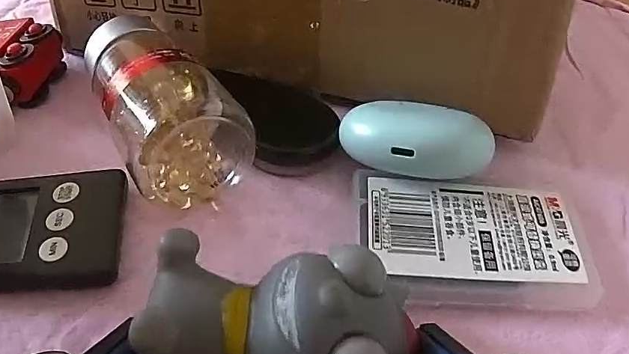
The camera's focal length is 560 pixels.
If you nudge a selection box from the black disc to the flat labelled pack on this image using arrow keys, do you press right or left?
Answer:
Right
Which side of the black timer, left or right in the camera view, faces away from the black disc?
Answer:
Left
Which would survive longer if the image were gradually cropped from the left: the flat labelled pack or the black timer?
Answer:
The flat labelled pack
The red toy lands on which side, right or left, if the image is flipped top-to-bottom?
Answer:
Left
